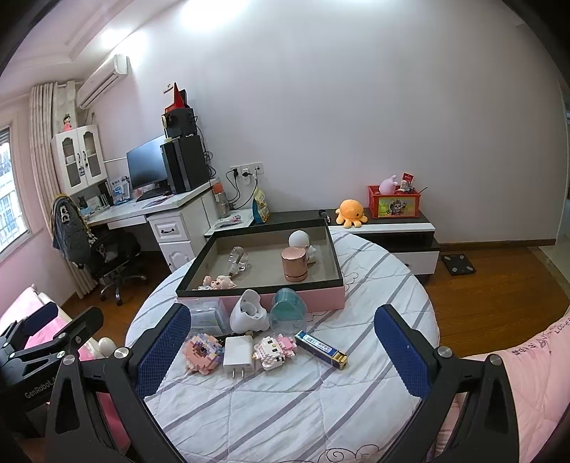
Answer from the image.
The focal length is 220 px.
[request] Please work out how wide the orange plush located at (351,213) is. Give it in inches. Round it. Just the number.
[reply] 7
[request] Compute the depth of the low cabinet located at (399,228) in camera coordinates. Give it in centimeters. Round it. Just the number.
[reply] 114
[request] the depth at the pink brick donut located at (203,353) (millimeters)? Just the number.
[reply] 263
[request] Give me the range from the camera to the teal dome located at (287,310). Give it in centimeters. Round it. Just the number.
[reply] 29
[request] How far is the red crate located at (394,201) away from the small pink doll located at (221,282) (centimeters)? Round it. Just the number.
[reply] 121
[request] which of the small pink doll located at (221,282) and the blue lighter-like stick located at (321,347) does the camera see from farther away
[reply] small pink doll
